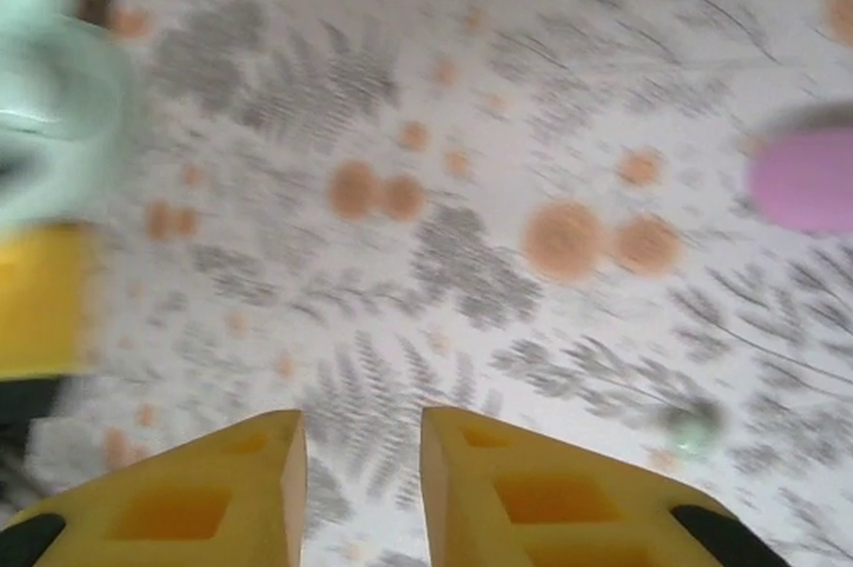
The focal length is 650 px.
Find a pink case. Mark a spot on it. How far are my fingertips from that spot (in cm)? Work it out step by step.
Where the fingertips would meet: pixel (363, 437), depth ≈ 9.3 cm
Pink case: pixel (815, 180), depth ≈ 25.4 cm
Forward = object depth - fingertip depth = 25.4 - 9.3 = 16.1 cm
Right of the fingertips ≈ 18.0 cm
Down from the fingertips ≈ -3.9 cm
Total distance = sqrt(forward^2 + right^2 + down^2) = sqrt(16.1^2 + 18.0^2 + (-3.9)^2) = 24.5 cm
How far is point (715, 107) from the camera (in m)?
0.304
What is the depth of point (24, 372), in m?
0.140
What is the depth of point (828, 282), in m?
0.267
